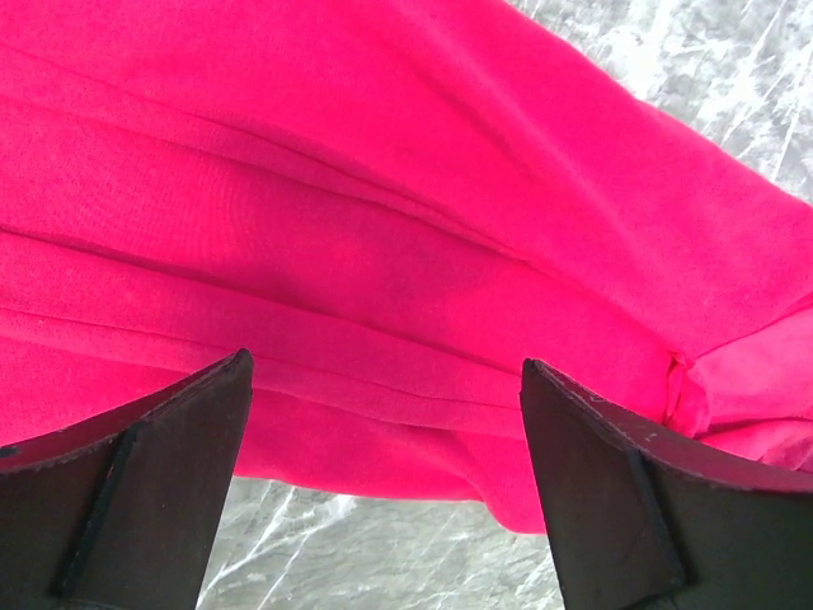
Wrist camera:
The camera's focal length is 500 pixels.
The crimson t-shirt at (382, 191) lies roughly 7.6 cm from the fingertips.
